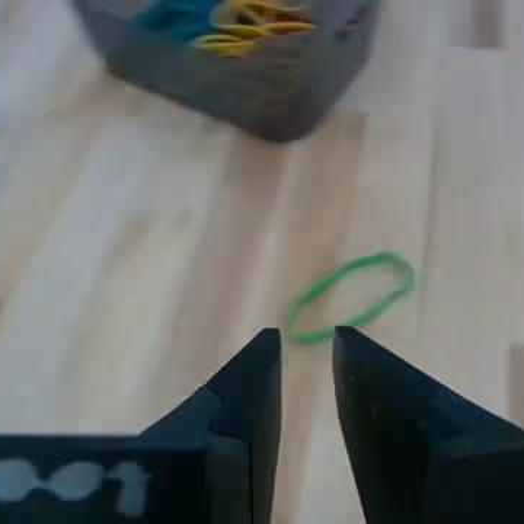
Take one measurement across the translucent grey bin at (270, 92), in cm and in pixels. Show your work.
Actual span ≈ 17.4 cm
Edge pixels: (112, 71), (358, 71)
Span in the image = 358 - 112 = 246 px
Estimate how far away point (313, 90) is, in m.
0.27
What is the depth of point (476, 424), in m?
0.06
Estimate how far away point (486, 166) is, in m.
0.28
